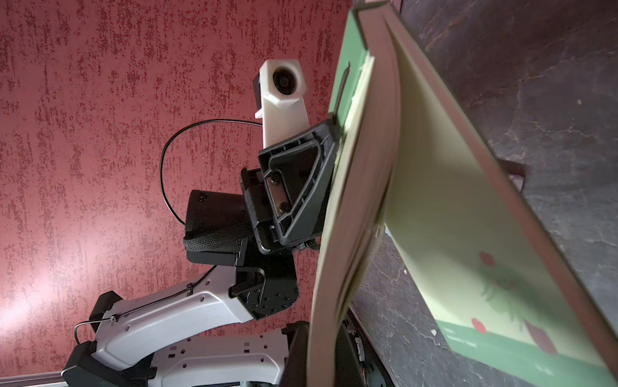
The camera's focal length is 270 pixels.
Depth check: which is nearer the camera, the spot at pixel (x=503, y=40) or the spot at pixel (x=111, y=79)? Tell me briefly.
The spot at pixel (x=503, y=40) is closest.

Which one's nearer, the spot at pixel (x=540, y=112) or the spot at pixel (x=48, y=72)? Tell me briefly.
Looks like the spot at pixel (x=540, y=112).

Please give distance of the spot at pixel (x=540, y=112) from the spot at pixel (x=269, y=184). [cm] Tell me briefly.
~22.4 centimetres

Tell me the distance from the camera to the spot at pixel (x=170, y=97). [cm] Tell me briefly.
Approximately 62.2 centimetres.

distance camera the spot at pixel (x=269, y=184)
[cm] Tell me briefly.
Estimated at 19.1 centimetres.

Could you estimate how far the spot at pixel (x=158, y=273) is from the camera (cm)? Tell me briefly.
The camera is 69.2 centimetres from the spot at pixel (x=158, y=273).

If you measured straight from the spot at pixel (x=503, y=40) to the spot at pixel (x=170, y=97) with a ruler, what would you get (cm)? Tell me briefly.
Straight line: 63.2 centimetres.

